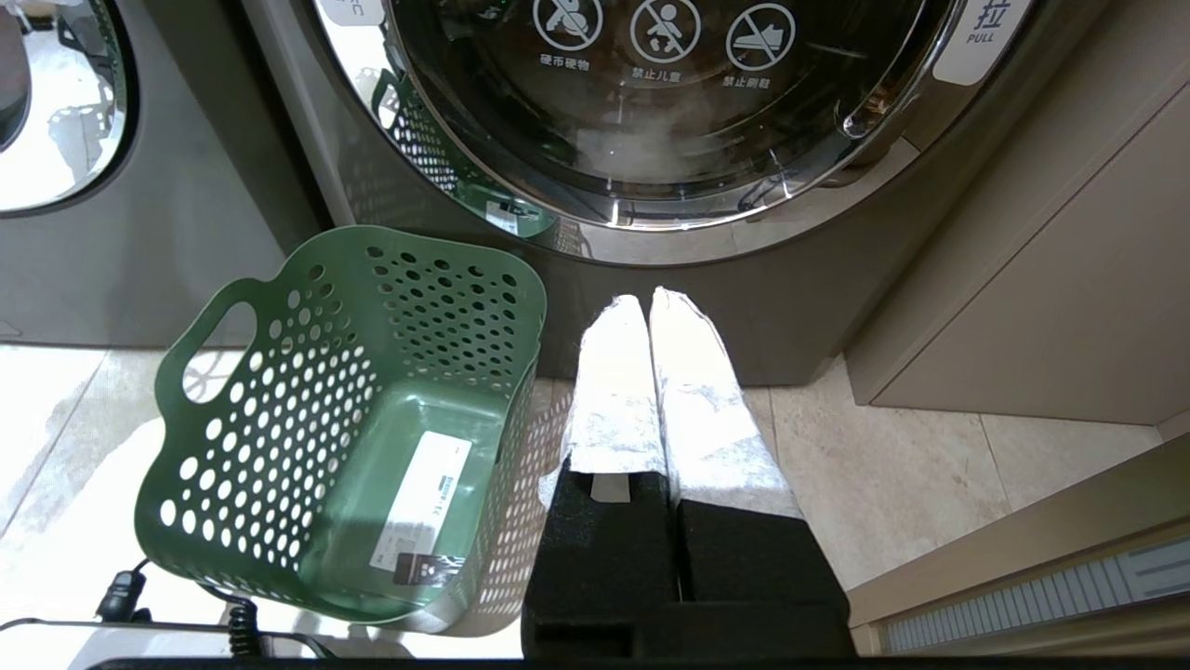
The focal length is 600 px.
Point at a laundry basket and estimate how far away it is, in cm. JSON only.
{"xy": [280, 392], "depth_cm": 63.1}
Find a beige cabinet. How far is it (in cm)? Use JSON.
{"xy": [1051, 280], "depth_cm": 63.6}
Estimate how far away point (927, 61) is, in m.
0.453
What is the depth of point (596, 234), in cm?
60.3
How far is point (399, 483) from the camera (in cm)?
78.3
